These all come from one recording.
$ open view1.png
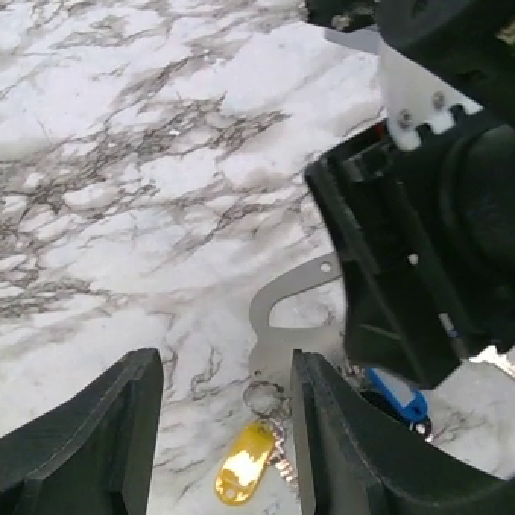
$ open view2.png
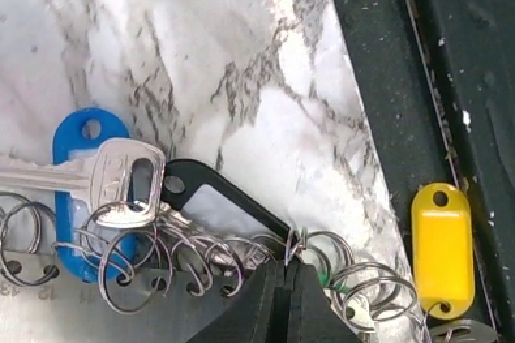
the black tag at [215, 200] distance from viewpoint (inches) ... 6.1
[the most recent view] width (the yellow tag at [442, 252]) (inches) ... 0.8
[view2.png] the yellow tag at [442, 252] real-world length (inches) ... 1.9
